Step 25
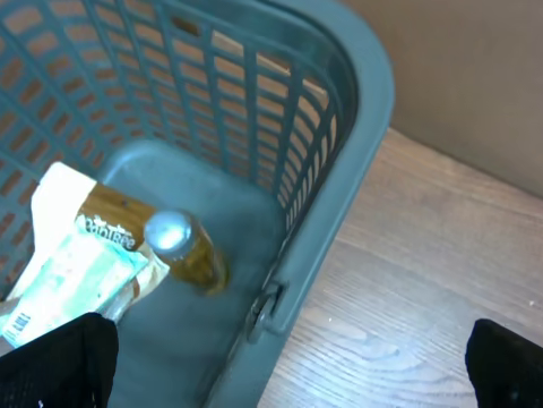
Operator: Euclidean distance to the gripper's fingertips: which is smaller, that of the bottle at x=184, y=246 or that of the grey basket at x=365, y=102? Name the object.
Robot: grey basket
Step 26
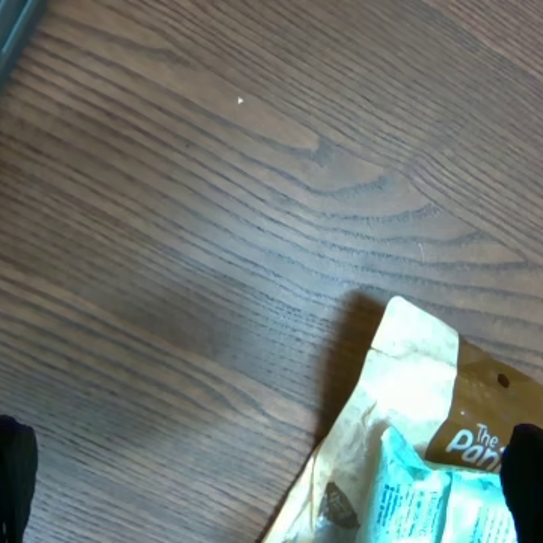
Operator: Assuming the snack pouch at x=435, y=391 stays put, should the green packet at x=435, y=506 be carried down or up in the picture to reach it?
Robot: up
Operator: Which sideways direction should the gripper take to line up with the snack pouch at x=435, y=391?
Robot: right
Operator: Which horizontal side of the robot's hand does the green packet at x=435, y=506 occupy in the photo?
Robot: right
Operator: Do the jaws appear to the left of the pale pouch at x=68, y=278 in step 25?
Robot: No
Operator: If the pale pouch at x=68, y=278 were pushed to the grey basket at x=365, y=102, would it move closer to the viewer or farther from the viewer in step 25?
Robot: closer
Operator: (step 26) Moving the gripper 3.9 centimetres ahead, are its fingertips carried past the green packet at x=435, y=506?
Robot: No
